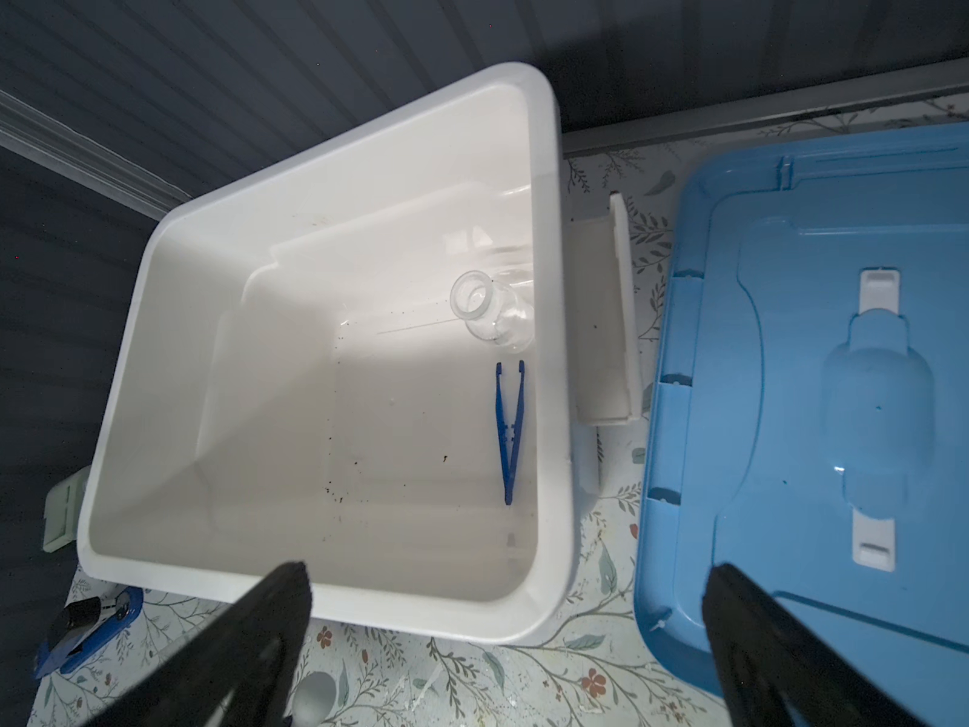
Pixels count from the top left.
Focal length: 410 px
nearer jaws the bin @ <550, 252> vs the lid @ <891, 377>: The bin
